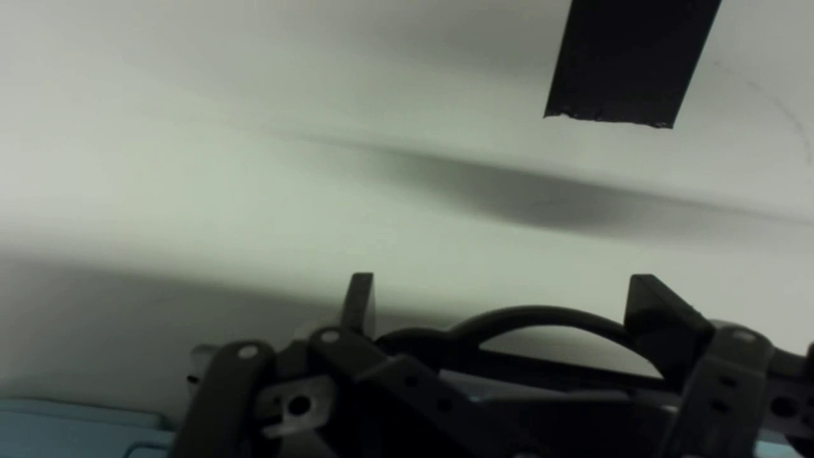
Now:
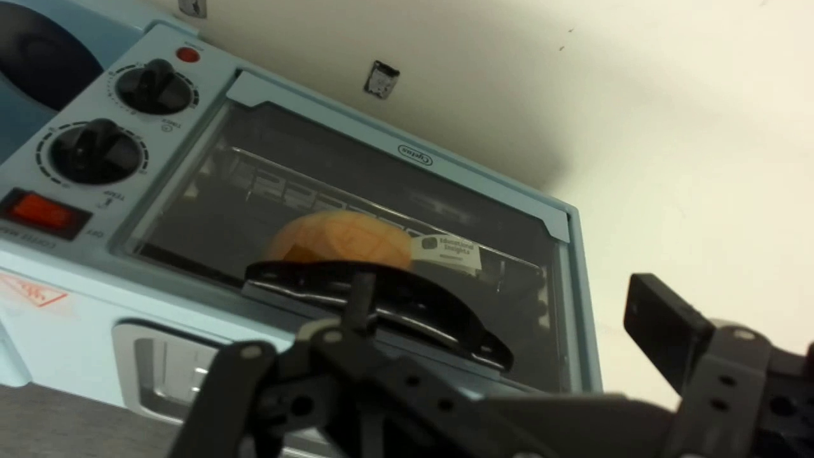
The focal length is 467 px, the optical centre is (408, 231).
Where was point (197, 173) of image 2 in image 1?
out of view
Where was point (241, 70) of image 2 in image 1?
out of view
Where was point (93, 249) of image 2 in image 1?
out of view
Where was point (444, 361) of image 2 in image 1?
out of view
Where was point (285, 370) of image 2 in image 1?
on the gripper
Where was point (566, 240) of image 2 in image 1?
out of view
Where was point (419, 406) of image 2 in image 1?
on the gripper
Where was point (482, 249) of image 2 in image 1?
out of view
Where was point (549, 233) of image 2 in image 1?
out of view
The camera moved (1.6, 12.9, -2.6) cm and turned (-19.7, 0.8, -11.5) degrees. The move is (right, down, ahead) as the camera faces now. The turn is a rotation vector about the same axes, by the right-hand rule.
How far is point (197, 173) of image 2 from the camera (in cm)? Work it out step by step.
Same point in image 1: out of view, so can't triangulate
Estimated depth: about 25.4 cm
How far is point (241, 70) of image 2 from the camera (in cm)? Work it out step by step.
Same point in image 1: out of view, so can't triangulate
Estimated depth: about 30.5 cm
